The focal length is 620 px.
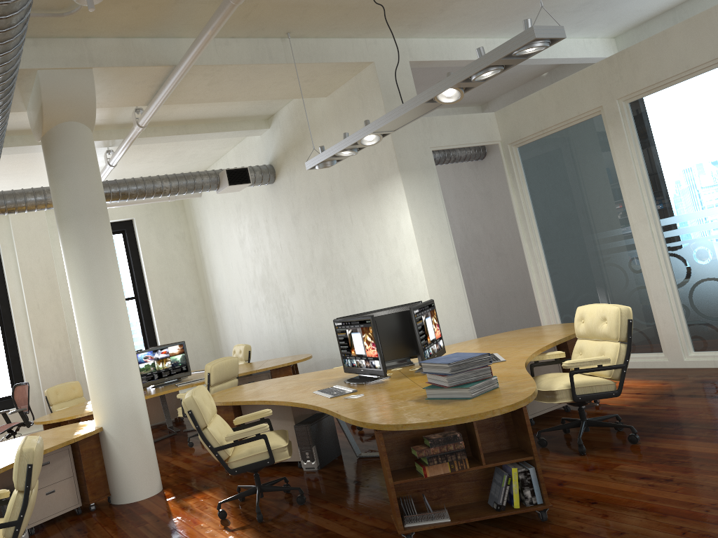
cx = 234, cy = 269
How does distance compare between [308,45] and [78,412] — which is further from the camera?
[78,412]

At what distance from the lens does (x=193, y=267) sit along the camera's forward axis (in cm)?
1356

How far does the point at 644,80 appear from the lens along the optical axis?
644 centimetres

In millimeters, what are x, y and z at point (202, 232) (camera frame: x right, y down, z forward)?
(-664, -754, 12977)

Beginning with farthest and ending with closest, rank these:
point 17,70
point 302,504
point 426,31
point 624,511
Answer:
point 426,31, point 302,504, point 17,70, point 624,511

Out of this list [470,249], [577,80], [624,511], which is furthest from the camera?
[470,249]

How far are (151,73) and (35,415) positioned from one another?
778 centimetres

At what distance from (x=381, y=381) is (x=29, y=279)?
8542 millimetres

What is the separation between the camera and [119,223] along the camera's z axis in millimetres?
13231

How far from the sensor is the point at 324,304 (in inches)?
365

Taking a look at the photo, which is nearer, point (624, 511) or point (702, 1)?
point (624, 511)

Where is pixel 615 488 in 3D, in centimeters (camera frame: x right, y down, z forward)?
(234, 135, 382)

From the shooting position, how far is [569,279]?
25.1ft

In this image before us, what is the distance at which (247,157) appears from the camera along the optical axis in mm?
10687

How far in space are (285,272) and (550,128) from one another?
4344mm

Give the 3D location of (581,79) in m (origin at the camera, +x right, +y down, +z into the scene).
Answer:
(3.92, -2.15, 7.03)

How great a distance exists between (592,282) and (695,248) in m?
1.21

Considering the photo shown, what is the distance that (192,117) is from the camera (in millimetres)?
9004

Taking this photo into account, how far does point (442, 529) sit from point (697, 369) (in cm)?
438

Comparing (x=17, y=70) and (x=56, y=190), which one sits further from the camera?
(x=56, y=190)

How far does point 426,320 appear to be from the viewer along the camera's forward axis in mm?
5298

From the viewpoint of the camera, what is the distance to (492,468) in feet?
12.5

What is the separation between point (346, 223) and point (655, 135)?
11.7ft
